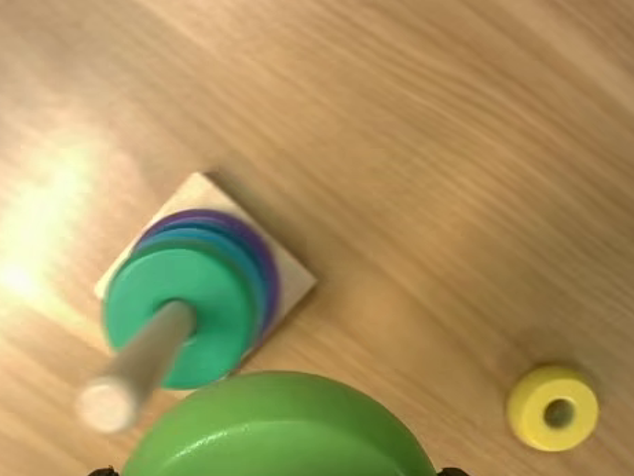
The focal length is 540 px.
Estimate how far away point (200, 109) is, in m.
0.280
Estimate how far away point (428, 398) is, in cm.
31.3
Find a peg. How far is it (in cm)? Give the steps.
Position in the image: (147, 361)
Endpoints: (121, 348), (160, 386)
Size in pixels = sqrt((160 - 121)^2 + (386 - 348)^2) = 54 px
Physical size: about 1.5 cm
Depth = focal length * physical size / size in pixels = 540 * 1.5 / 54 = 15.0 cm
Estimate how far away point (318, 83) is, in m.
0.278
